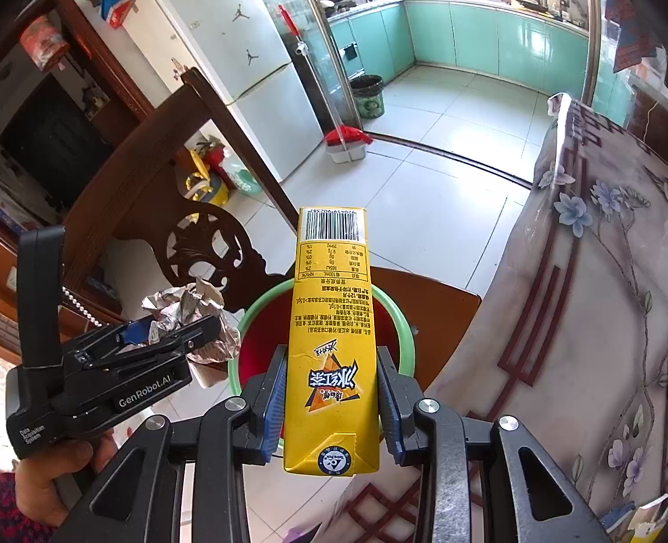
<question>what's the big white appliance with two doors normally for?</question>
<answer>It's a fridge, used to keep food and drinks cold.</answer>
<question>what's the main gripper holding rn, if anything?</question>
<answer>It's holding a yellow drink carton between its two jaws.</answer>
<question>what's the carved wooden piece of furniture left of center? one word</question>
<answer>Chair</answer>
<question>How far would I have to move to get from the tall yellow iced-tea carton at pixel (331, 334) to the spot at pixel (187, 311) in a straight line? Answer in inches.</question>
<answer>5.2 inches</answer>
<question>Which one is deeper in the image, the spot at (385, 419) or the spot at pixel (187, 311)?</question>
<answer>the spot at pixel (187, 311)</answer>
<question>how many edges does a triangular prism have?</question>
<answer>9 edges</answer>
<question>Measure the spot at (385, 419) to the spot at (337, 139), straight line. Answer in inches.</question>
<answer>60.6 inches</answer>
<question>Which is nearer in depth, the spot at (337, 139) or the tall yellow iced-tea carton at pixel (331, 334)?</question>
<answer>the tall yellow iced-tea carton at pixel (331, 334)</answer>
